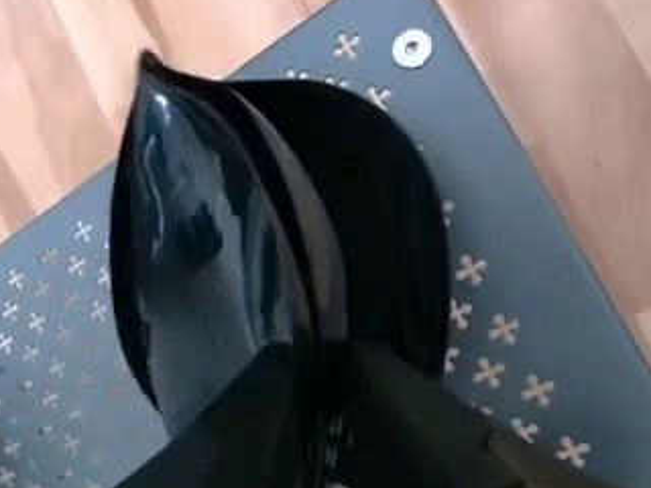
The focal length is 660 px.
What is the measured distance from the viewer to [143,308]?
13.9 centimetres

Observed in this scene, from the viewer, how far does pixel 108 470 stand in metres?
0.20

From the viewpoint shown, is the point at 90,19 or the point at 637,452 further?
the point at 90,19

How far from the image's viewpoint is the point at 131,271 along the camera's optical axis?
0.14m

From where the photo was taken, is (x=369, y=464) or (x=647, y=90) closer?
(x=369, y=464)

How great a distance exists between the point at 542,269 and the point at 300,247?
7.5cm

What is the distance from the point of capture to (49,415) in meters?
0.20

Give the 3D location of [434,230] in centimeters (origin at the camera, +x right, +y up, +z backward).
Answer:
(2.2, 0.3, -14.1)

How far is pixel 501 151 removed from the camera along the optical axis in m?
0.16

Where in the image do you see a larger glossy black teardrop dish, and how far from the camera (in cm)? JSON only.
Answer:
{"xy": [218, 238], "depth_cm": 11.8}

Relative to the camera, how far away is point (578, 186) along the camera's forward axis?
0.947 ft

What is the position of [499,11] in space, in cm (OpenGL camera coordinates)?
(7.5, 10.1, -29.6)

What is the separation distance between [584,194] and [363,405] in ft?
0.73

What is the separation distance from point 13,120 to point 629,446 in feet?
1.18

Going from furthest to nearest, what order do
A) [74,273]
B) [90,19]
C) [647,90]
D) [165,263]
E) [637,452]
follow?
[90,19]
[647,90]
[74,273]
[637,452]
[165,263]

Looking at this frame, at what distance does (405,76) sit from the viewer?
0.17 metres

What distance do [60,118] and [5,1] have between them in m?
0.08

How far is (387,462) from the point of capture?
0.09m
